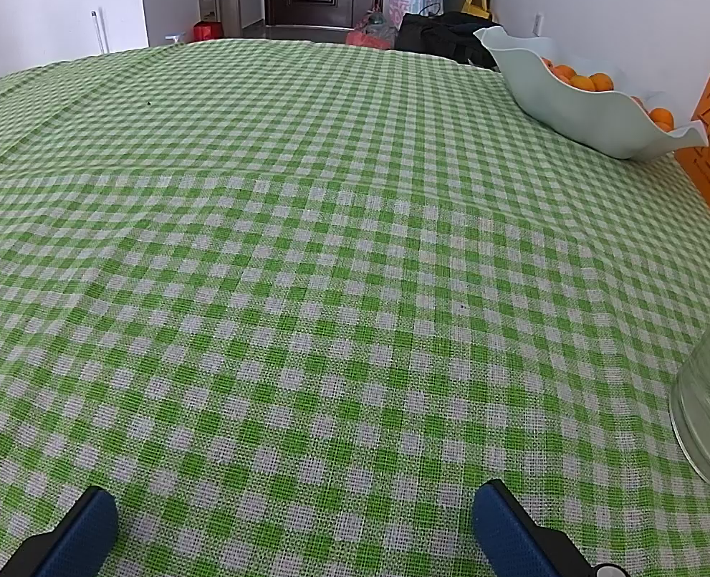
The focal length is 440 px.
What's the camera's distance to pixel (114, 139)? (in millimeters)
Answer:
Depth: 247 millimeters.
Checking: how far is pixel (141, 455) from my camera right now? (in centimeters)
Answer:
The camera is 10.5 centimeters from pixel (141, 455).
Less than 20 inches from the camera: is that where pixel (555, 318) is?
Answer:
Yes.
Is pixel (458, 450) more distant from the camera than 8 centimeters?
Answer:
Yes.
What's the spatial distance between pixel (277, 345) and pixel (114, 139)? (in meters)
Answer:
I'd say 0.207 meters.
